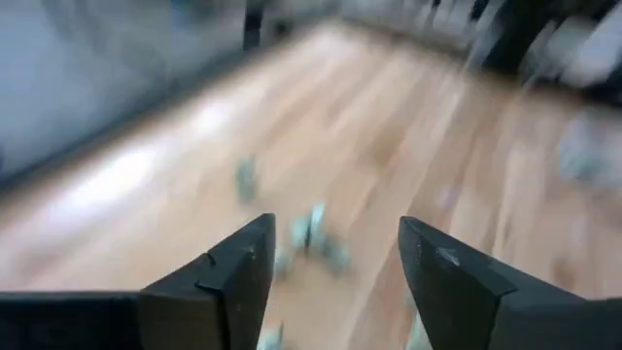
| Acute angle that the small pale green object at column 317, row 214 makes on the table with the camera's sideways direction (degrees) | 80 |
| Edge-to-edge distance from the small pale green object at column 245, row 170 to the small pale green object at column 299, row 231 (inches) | 1.9 |
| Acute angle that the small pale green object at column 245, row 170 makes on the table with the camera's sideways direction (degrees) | 83 |
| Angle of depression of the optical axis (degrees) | 46 |
